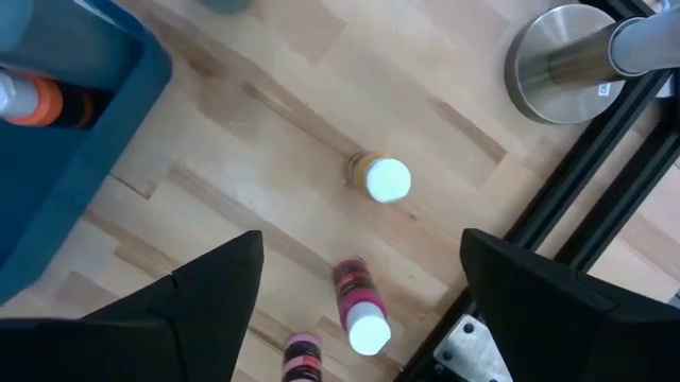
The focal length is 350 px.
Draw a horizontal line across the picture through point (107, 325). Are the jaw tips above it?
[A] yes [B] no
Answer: A
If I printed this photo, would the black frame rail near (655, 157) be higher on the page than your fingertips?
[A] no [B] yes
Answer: B
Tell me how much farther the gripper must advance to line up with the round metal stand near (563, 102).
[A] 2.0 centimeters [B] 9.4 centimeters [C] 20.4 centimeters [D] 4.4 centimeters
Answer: C
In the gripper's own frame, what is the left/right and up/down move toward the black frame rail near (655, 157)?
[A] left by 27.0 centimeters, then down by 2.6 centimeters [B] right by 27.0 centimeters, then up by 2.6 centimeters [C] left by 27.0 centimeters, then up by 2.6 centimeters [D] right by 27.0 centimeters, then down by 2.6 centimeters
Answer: D
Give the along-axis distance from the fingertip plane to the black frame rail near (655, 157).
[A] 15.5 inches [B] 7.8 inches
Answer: B
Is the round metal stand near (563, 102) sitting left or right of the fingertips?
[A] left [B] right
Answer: B
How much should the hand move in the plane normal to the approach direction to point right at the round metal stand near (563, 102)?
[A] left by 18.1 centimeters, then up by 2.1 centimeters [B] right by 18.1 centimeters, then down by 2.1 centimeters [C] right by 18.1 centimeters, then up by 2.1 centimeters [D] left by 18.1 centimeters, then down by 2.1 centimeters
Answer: C
